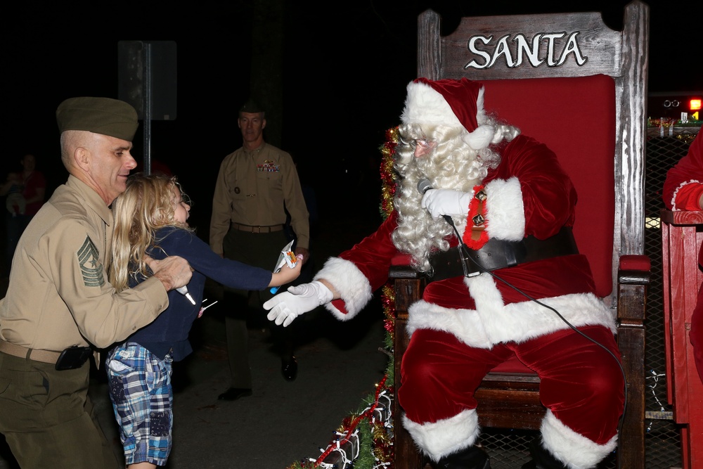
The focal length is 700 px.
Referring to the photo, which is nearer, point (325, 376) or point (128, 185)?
point (128, 185)

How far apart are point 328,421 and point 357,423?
140cm

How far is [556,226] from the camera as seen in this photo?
3.07 metres

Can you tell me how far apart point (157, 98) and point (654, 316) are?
4.16 metres

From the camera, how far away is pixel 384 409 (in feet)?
13.0

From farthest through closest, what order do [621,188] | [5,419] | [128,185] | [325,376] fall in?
[325,376] > [621,188] > [128,185] > [5,419]

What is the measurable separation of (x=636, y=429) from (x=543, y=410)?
0.39 meters

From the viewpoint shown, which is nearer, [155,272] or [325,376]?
[155,272]

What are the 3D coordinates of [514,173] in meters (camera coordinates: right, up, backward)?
(0.76, 0.29, -3.27)

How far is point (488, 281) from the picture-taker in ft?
10.4

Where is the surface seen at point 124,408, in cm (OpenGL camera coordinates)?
(-101, -77, -311)

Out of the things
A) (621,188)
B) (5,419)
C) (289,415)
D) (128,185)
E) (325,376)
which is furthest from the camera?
(325,376)

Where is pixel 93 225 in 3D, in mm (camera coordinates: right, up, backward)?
(-1051, 37, -2838)

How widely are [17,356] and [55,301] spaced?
0.26 meters

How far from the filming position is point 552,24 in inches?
159

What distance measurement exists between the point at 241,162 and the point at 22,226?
6.31m

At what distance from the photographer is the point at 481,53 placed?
13.6ft

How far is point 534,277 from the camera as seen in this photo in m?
3.18

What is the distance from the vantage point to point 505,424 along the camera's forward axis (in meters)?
3.21

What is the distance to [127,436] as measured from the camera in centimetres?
314

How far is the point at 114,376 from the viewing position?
3111 millimetres

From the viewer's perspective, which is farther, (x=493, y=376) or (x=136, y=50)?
(x=136, y=50)

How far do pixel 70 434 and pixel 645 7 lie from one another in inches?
140
